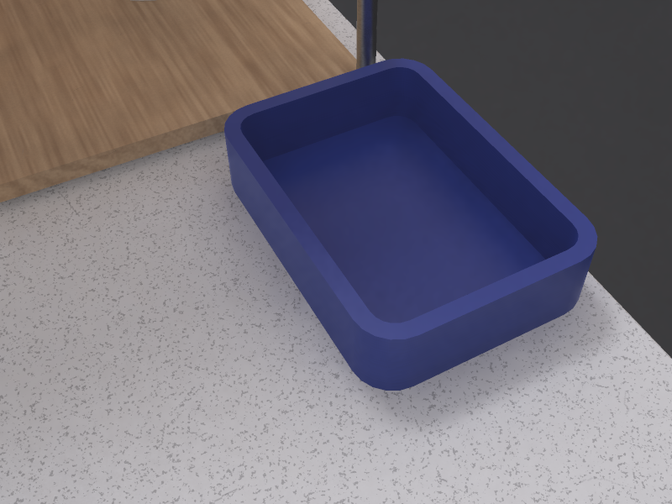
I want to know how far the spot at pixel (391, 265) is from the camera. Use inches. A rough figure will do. Approximately 13 inches
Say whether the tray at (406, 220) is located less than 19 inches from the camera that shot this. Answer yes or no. Yes
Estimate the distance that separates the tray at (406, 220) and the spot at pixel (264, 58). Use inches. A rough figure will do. Approximately 5 inches
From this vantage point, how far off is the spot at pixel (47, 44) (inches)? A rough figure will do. Approximately 17 inches
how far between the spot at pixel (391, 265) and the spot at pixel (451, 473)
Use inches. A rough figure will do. Approximately 4 inches
